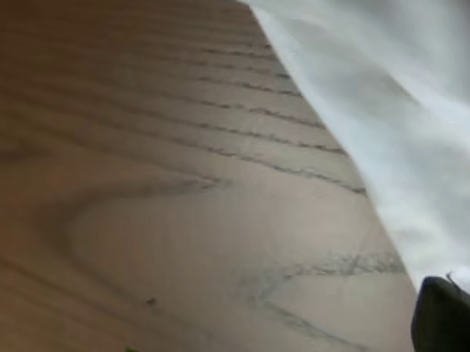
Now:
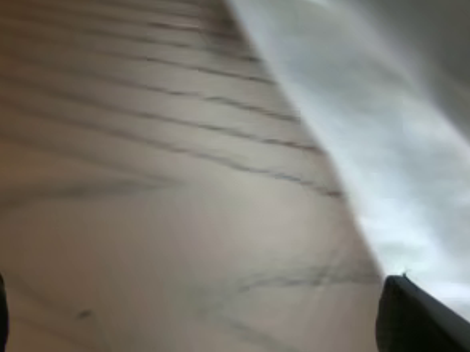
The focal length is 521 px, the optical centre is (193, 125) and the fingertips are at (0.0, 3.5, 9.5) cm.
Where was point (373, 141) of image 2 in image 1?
[384, 141]
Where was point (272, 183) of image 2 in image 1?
[306, 181]
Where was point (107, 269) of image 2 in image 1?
[170, 260]
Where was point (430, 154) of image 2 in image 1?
[434, 151]
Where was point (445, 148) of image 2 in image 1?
[446, 146]
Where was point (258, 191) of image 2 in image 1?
[294, 189]
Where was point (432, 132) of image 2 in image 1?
[434, 132]
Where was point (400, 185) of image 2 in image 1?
[410, 179]
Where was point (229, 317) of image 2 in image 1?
[275, 304]
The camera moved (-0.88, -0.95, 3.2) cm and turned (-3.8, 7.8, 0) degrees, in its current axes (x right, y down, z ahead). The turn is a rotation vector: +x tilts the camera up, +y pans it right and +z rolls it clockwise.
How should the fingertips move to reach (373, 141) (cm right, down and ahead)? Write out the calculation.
Match in image 1: (384, 141)
Lens distortion: small
With the camera's turn undone = (384, 141) rotated by (3.8, -7.8, 0) degrees = (307, 106)
Parallax in x = 307 - 373 = -66 px
Pixels from centre = 307 - 193 = 114 px
Depth = (focal length * move right - pixels from centre * move ahead) / parallax = (521 * (-0.88) - 114 * 3.2) / (-66) = (-458.48 - 364.8) / (-66) = -823.28 / (-66) = 12.5 cm
Right of the camera = (x - centre x) * depth / focal length = (373 - 193) * 12.5 / 521 = 4.3 cm
Down from the camera = (y - centre y) * depth / focal length = (141 - 125) * 12.5 / 521 = 0.4 cm
From the fingertips = (right, down, depth) - fingertips = (4.3, 0.4, 12.5) - (0.0, 3.5, 9.5) = (4.3, -3.1, 3.0) cm
If I closed now, would that point be between the fingertips? no
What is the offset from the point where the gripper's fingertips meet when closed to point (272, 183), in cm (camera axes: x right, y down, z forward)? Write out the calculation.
Match in image 1: (306, 181)
Lens distortion: small
With the camera's turn undone = (306, 181) rotated by (3.8, -7.8, 0) degrees = (233, 145)
Parallax in x = 233 - 272 = -39 px
Pixels from centre = 233 - 193 = 40 px
Depth = (focal length * move right - pixels from centre * move ahead) / parallax = (521 * (-0.88) - 40 * 3.2) / (-39) = (-458.48 - 128) / (-39) = -586.48 / (-39) = 15.0 cm
Right of the camera = (x - centre x) * depth / focal length = (272 - 193) * 15.0 / 521 = 2.3 cm
Down from the camera = (y - centre y) * depth / focal length = (183 - 125) * 15.0 / 521 = 1.7 cm
From the fingertips = (right, down, depth) - fingertips = (2.3, 1.7, 15.0) - (0.0, 3.5, 9.5) = (2.3, -1.8, 5.5) cm
If I closed now, would that point be between the fingertips? no
